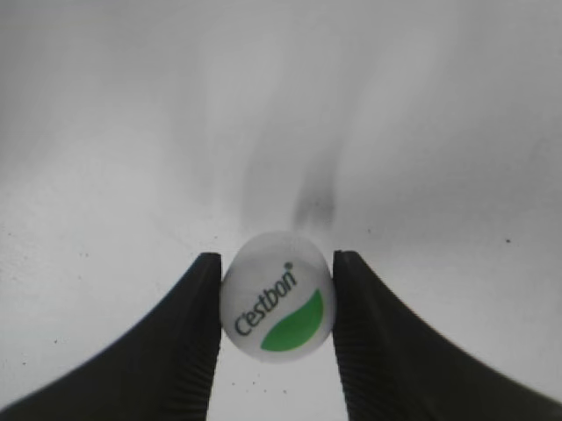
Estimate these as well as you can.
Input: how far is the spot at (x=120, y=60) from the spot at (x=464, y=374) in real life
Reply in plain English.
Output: Roughly 12.2 centimeters in a straight line.
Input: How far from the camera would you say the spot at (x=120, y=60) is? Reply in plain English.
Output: Depth: 13.1 centimeters.
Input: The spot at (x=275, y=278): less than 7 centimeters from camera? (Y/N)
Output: N
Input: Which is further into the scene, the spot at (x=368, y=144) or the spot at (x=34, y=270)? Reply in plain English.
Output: The spot at (x=34, y=270).
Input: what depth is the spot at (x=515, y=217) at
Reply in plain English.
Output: Estimated at 12.5 centimeters.
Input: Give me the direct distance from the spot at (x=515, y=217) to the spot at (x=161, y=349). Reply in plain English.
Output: It's about 10.4 centimeters.
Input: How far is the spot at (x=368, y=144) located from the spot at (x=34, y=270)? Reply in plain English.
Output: That's roughly 12.9 centimeters.
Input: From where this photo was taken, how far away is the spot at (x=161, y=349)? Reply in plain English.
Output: That's 7.4 centimeters.
